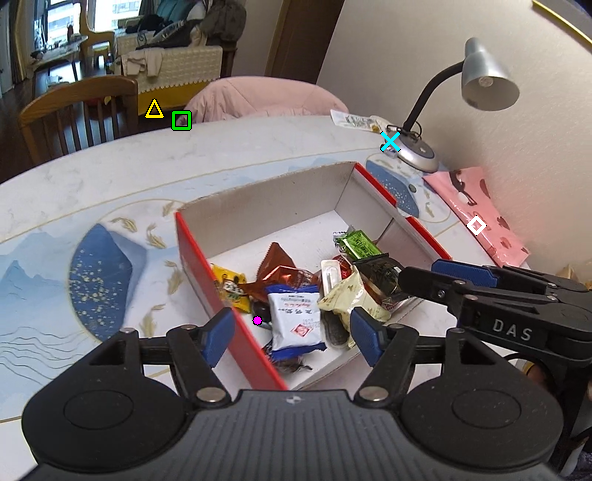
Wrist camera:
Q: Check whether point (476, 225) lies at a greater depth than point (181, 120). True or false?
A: false
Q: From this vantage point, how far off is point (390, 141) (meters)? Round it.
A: 0.71 m
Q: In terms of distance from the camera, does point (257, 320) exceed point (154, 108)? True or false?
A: false
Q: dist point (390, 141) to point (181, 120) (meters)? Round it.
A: 0.63 m
